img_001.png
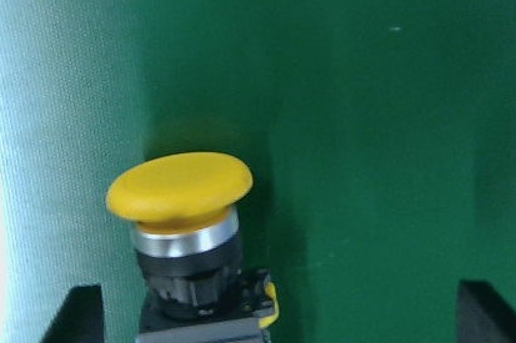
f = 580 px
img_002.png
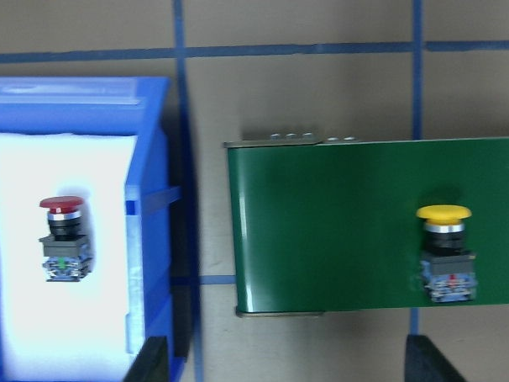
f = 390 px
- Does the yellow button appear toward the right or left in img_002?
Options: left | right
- right
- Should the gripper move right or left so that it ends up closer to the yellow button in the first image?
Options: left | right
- left
